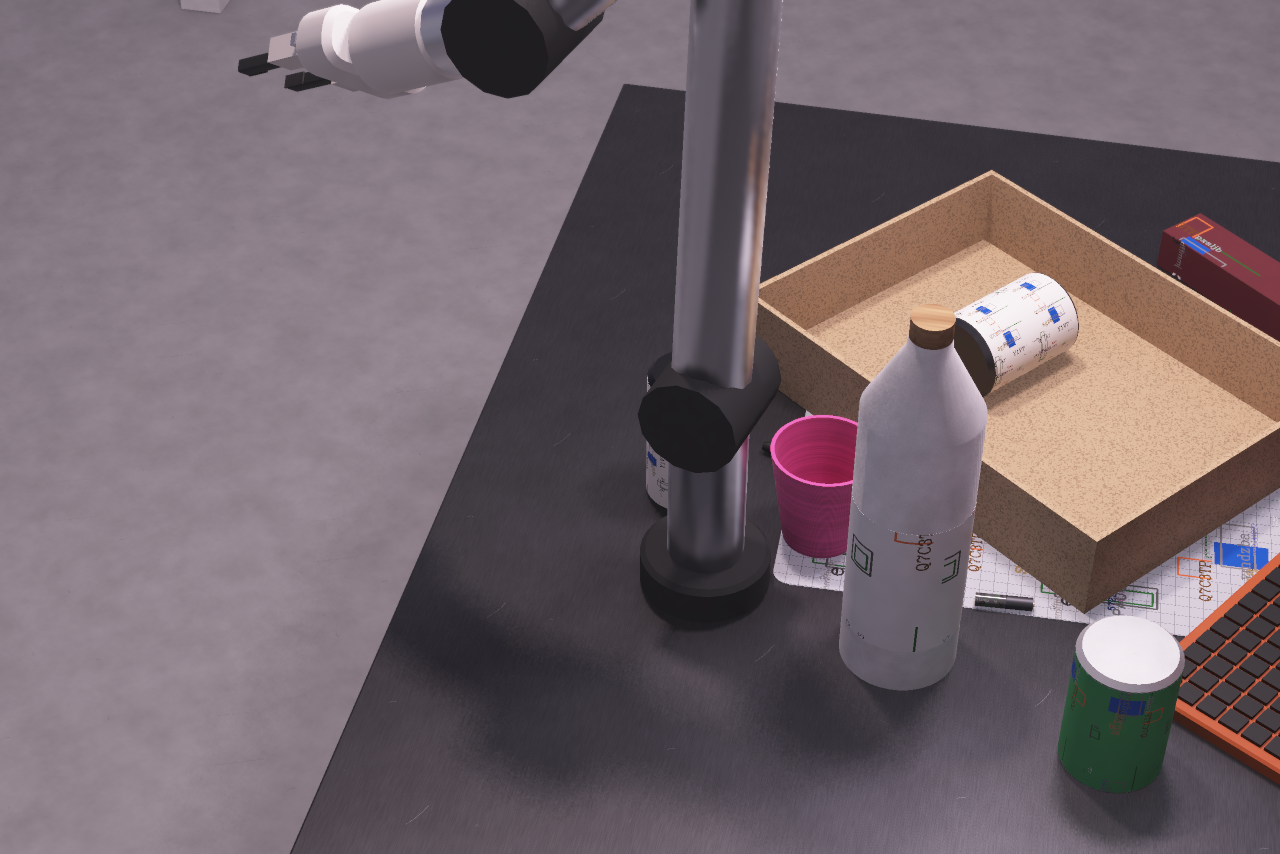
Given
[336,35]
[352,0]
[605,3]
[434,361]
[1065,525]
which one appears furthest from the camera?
[352,0]

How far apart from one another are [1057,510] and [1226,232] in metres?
0.474

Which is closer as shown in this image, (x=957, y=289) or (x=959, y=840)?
(x=959, y=840)

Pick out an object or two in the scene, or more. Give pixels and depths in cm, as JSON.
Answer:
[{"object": "bottle", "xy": [912, 510], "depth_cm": 157.0}, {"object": "can", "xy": [1120, 703], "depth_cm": 154.5}]

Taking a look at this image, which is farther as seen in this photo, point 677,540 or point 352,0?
point 352,0

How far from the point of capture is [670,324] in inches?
79.70

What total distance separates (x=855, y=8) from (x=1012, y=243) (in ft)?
6.833

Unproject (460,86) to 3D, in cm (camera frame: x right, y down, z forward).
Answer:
(-30.5, -57.9, 387.9)

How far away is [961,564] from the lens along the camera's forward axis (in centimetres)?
162.5

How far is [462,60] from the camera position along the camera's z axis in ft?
4.761

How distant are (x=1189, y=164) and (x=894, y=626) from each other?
79.1 cm

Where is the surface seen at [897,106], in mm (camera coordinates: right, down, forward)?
(433, -539, 3836)

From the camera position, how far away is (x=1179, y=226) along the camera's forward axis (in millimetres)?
2077

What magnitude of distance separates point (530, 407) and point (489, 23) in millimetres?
562

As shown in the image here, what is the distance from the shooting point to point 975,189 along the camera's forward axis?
2.070 m

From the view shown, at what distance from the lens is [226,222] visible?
3.565 m

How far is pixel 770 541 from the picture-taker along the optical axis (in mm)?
1807

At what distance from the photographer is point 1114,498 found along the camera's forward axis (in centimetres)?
184.2
